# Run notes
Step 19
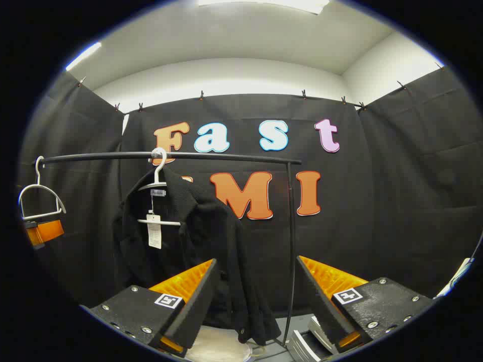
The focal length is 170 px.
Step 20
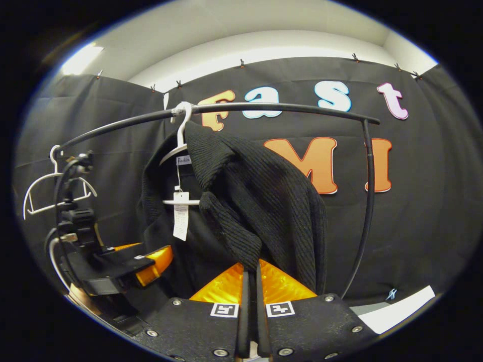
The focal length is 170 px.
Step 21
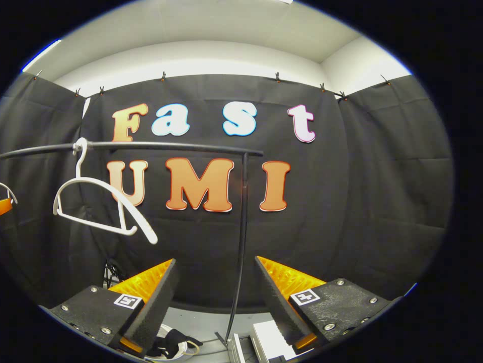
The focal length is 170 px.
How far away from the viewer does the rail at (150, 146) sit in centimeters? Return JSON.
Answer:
{"result_cm": 30.3}
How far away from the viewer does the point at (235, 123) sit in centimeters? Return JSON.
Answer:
{"result_cm": 88.9}
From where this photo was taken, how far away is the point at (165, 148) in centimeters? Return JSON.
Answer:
{"result_cm": 32.7}
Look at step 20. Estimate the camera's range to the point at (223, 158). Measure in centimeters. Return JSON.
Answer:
{"result_cm": 17.6}
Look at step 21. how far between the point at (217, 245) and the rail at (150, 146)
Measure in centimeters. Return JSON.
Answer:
{"result_cm": 83.3}
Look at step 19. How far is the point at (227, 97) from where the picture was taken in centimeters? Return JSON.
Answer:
{"result_cm": 110.1}
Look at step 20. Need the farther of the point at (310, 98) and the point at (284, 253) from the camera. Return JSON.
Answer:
{"result": "point at (310, 98)"}
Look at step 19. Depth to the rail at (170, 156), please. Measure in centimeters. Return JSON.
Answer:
{"result_cm": 39.2}
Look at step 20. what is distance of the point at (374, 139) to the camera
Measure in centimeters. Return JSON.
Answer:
{"result_cm": 61.4}
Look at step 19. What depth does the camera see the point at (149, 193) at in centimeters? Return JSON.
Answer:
{"result_cm": 37.8}
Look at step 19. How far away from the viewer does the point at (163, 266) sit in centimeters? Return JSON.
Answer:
{"result_cm": 33.8}
